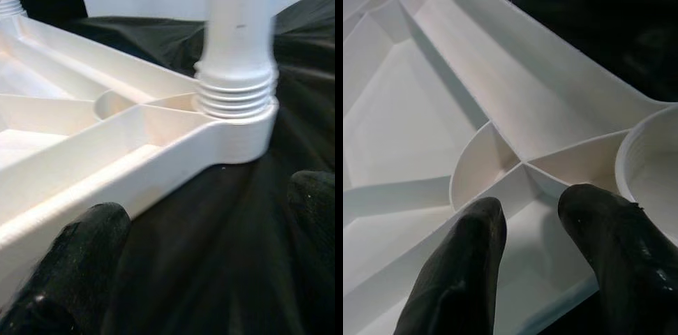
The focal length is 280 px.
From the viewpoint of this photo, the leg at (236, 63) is 5.6 inches away.
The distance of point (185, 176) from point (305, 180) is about 3.0 inches.
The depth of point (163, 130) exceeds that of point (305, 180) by 3.4 inches.
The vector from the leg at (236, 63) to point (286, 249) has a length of 3.7 inches.
